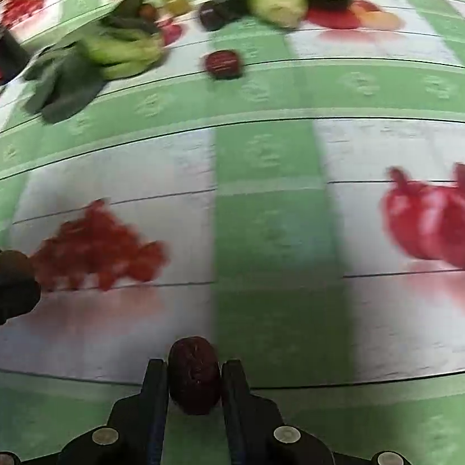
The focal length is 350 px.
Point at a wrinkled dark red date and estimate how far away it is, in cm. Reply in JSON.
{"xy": [196, 382], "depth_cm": 11.6}
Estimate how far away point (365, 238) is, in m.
0.14
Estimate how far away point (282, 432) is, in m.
0.08
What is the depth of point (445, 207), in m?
0.13
